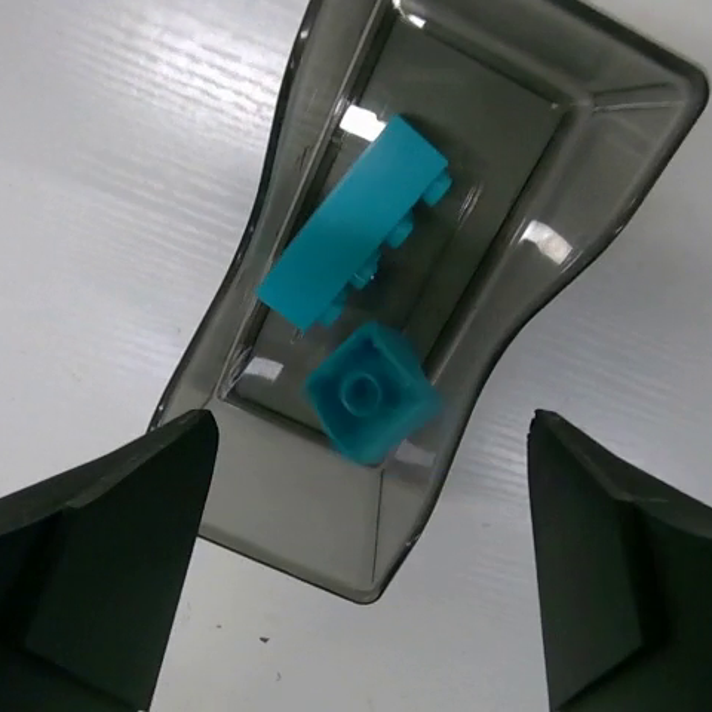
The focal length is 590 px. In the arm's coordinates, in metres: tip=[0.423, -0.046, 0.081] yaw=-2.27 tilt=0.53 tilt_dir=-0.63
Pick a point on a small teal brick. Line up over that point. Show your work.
Small teal brick: at (371, 396)
Spot straight below the gripper: (364, 363)
Error right in the picture ≈ 0.003 m
Error up in the picture ≈ -0.011 m
Picture right, in the arm's axes = (cos(yaw), sin(yaw)) = (cos(-2.27), sin(-2.27)) = (-0.644, -0.765)
Picture up, in the arm's axes = (-sin(yaw), cos(yaw)) = (0.765, -0.644)
Move = error right * picture right + error up * picture up = 0.003 * (-0.644, -0.765) + (-0.011) * (0.765, -0.644) = (-0.010, 0.005) m
Target = tip + move = (0.423, -0.046) + (-0.010, 0.005) = (0.413, -0.041) m
Length of the move = sqrt((-0.010)^2 + 0.005^2) = 0.011 m
Lined up already (within 0.02 m)? 0.011 < 0.02, so yes
